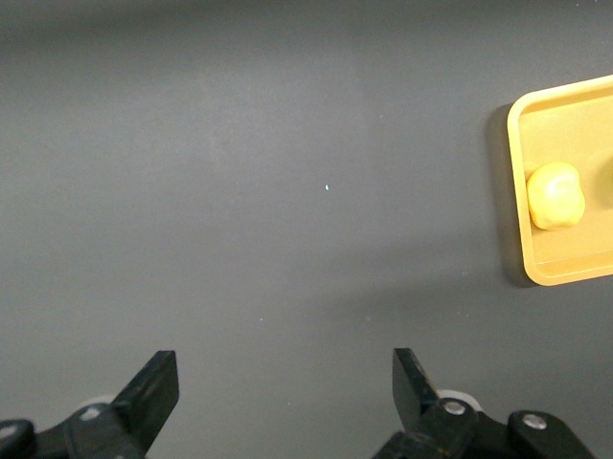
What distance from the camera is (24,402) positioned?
58.2cm

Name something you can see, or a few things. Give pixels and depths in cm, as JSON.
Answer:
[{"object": "potato", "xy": [556, 195], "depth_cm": 46.6}]

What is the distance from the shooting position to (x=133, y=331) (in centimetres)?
56.1

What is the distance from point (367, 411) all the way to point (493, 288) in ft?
0.882

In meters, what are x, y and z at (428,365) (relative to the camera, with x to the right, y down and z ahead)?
(0.181, 0.201, 0.560)

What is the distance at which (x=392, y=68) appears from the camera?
49.7cm

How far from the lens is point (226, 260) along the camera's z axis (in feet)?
1.776

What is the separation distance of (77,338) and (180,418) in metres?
0.202

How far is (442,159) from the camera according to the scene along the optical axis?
1.684 ft

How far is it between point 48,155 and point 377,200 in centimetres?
47.2

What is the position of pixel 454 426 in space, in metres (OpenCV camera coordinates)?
(0.039, 0.051, 0.098)

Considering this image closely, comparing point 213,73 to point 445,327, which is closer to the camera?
point 213,73

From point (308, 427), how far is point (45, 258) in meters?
0.475

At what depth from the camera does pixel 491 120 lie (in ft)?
1.654

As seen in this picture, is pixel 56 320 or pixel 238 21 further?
pixel 56 320

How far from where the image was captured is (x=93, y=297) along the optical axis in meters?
0.554

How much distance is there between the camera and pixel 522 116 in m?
0.499
